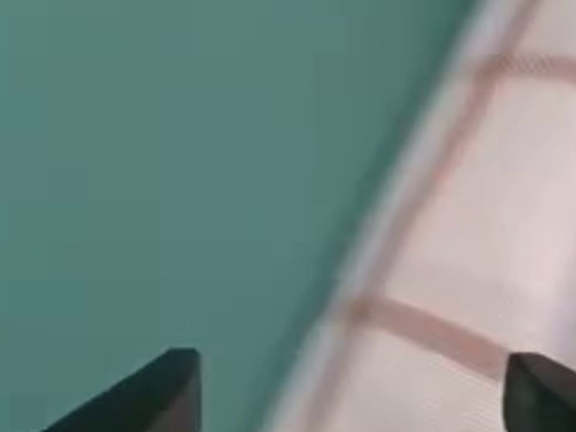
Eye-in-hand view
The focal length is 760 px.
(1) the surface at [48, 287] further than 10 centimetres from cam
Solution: yes
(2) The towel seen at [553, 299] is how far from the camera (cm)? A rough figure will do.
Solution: 21 centimetres
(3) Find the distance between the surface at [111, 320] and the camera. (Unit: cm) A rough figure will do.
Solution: 21 centimetres
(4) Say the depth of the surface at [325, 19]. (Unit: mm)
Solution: 255 millimetres
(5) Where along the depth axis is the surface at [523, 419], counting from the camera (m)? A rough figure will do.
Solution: 0.10 metres
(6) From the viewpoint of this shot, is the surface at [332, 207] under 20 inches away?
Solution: yes
